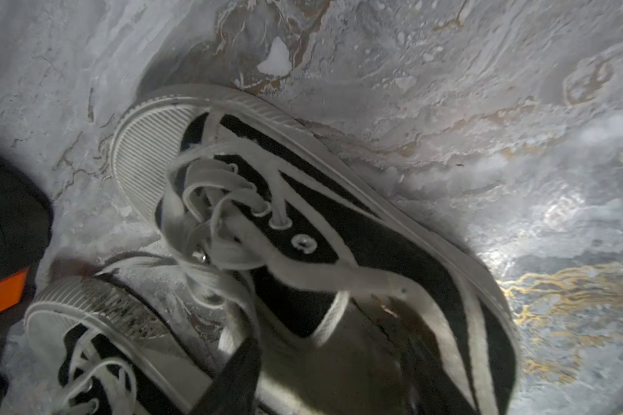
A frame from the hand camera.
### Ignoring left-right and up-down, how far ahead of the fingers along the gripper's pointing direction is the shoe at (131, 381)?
1.9 inches

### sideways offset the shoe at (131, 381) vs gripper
Left by 5.2 inches

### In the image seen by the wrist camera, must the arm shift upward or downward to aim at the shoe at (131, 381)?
Down

